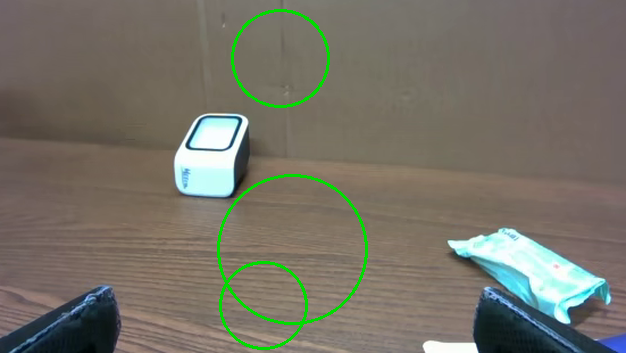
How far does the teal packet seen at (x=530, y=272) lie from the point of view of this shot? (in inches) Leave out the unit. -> 13.8
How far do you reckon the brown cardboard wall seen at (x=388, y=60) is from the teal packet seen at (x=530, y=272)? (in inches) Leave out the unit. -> 13.9
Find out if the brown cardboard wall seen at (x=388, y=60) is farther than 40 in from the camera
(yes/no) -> no
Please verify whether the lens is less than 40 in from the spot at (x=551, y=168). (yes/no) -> yes
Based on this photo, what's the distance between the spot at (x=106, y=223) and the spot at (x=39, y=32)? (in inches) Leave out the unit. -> 18.1
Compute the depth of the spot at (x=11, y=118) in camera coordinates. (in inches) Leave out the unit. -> 30.1
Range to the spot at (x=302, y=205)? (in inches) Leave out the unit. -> 20.2
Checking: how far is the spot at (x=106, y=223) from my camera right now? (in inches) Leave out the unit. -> 18.4
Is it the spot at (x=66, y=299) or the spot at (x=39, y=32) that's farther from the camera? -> spot at (x=39, y=32)
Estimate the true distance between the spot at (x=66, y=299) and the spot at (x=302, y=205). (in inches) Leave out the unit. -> 11.5
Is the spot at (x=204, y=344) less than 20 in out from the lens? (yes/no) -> yes
